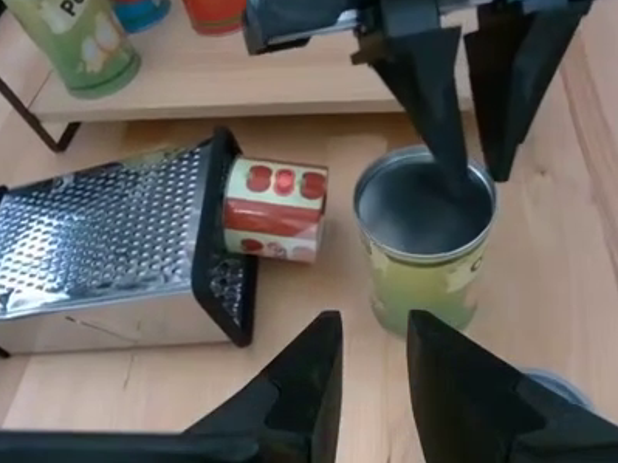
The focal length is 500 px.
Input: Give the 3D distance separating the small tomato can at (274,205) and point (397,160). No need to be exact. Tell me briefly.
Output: Roughly 84 mm in a straight line.
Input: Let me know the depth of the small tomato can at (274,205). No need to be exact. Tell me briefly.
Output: Roughly 297 mm from the viewpoint.
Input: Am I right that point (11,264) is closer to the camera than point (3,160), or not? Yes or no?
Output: Yes
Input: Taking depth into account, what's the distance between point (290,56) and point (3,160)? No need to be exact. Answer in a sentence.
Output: That's roughly 282 mm.
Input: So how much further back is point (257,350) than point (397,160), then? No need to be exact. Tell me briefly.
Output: Around 67 mm, I think.
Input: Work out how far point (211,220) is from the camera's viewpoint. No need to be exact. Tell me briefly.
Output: About 283 mm.
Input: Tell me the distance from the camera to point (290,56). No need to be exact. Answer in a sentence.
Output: The camera is 410 mm from point (290,56).
